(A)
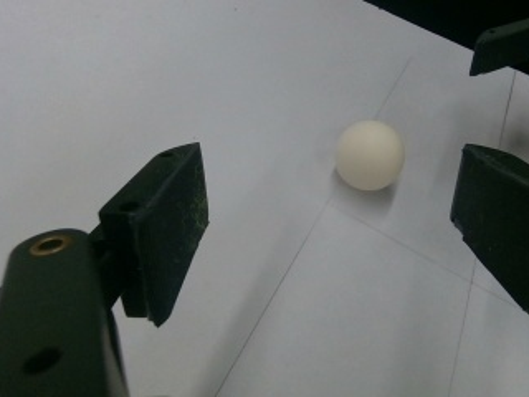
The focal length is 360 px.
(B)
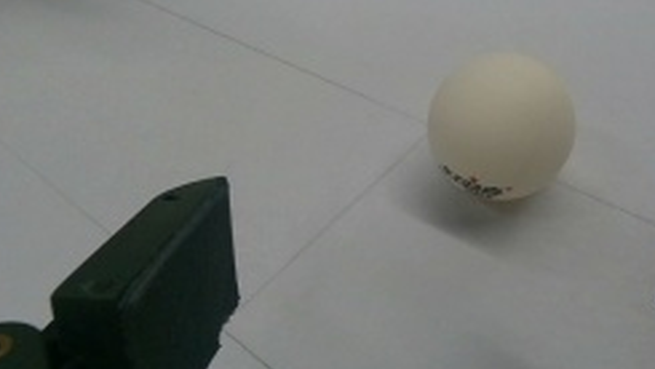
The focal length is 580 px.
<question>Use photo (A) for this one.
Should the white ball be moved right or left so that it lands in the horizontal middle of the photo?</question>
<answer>left</answer>
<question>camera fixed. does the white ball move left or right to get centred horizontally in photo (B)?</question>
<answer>left</answer>
